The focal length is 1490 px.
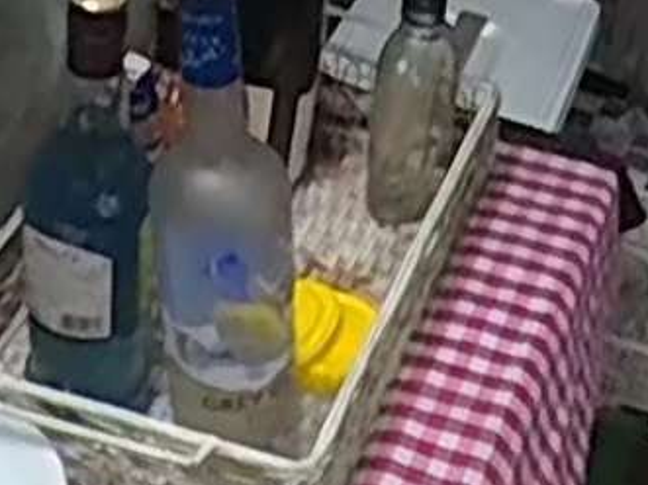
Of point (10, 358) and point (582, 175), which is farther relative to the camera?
point (582, 175)

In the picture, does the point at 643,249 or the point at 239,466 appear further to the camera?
the point at 643,249

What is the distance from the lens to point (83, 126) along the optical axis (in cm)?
80.0

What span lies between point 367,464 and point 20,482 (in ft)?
0.710

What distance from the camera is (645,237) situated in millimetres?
1502

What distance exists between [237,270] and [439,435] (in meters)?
0.219

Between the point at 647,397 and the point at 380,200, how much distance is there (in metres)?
0.474

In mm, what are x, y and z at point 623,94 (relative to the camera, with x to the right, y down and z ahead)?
(372, -184, 1846)

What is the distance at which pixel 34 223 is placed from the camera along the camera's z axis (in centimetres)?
82.9

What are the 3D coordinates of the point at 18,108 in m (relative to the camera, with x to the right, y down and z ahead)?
(-0.198, -0.087, 0.984)

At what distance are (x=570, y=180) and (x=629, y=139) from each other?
0.689 meters

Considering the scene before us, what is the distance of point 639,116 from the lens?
1761mm

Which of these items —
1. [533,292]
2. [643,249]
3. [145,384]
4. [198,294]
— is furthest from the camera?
[643,249]

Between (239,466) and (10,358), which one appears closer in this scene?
(239,466)

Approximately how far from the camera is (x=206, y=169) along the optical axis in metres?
0.745

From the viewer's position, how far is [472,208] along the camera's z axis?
1085 millimetres

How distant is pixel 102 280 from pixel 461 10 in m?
0.871

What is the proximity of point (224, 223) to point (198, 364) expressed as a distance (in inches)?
3.90

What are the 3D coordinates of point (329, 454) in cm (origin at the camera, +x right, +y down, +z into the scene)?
(0.3, 11.8, 82.1)

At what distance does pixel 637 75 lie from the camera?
5.871 feet

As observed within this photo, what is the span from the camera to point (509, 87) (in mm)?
1645

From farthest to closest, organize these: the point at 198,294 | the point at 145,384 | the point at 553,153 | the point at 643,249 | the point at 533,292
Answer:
the point at 643,249, the point at 553,153, the point at 533,292, the point at 145,384, the point at 198,294

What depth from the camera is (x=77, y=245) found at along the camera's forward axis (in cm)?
83.2
